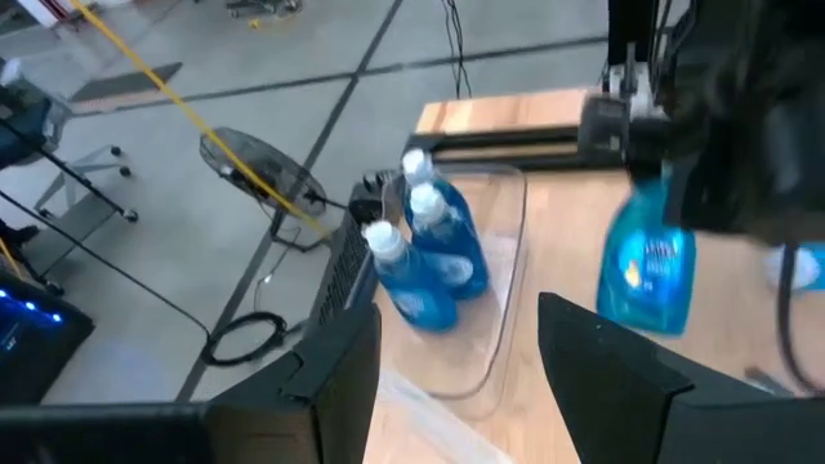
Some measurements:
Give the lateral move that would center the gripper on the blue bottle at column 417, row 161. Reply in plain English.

1.0 centimeters left to line up with the blue bottle at column 417, row 161.

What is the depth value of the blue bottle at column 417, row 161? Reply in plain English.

I'd say 40.5 centimeters.

